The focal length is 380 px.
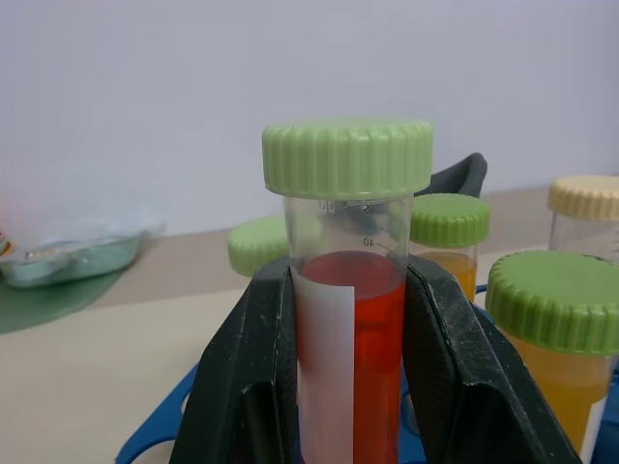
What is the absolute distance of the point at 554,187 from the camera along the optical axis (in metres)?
0.177

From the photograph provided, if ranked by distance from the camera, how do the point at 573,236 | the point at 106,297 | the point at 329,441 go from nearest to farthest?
the point at 329,441 < the point at 573,236 < the point at 106,297

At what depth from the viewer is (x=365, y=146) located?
2.56 inches

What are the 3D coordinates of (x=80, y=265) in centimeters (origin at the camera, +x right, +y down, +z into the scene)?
(-27.3, 3.9, 45.0)

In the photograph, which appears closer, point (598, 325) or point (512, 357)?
point (512, 357)

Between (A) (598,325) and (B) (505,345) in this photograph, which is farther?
(A) (598,325)

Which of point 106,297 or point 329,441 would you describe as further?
point 106,297

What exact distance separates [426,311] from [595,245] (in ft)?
0.439

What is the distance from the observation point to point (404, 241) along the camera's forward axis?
77mm

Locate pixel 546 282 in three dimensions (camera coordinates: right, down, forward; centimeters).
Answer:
(6.6, 1.4, 10.6)

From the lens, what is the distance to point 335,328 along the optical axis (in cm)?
7.7

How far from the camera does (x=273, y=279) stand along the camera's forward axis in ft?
0.259

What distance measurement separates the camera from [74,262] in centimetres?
44.5

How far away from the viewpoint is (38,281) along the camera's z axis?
0.421 m

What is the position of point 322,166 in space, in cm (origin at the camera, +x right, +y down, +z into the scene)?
(0.2, -1.2, 6.7)

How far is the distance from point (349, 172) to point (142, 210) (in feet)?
1.809

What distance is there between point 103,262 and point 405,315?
0.471 m

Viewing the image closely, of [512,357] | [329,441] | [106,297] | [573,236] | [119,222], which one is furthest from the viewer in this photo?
[119,222]

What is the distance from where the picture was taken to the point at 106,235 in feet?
1.800

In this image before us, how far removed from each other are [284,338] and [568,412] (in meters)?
0.094

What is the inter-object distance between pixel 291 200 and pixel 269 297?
0.019m

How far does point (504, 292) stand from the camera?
10.7 cm

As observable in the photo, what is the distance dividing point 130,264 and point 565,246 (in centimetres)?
47.8
